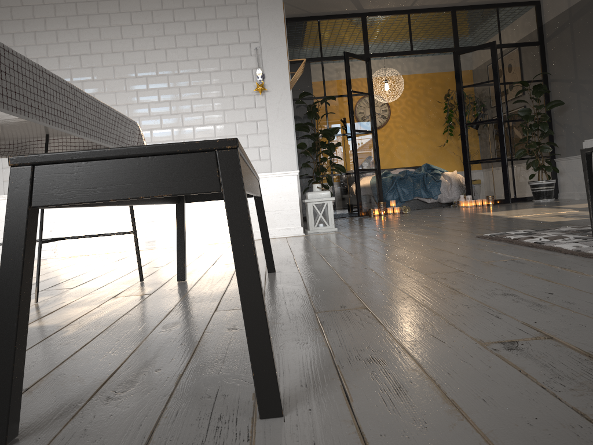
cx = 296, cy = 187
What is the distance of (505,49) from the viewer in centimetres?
769

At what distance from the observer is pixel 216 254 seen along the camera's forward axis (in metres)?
3.62

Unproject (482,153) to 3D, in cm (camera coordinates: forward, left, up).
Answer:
(744, -270, 50)

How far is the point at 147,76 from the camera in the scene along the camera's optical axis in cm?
464

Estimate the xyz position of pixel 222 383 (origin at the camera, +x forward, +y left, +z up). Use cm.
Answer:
(98, 14, -38)

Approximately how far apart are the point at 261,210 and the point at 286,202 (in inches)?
90.5

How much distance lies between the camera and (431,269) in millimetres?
2151

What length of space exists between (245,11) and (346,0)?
282 cm

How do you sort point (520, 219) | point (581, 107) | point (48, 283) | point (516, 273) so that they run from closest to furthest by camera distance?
point (516, 273), point (48, 283), point (520, 219), point (581, 107)

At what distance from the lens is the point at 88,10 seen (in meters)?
4.62

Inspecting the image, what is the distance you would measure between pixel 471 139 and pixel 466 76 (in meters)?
0.93

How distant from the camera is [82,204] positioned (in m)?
1.16

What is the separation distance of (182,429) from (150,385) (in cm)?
25

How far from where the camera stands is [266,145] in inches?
184

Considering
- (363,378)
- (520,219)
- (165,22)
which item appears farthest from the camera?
(165,22)

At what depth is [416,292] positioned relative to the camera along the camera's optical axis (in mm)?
1703

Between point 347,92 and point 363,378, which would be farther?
point 347,92

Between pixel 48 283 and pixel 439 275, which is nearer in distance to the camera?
pixel 439 275

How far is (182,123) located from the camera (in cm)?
464

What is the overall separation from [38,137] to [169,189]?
1891mm

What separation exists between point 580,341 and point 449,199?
709 centimetres

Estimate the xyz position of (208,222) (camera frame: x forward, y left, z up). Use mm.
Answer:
(4652, 797, -315)
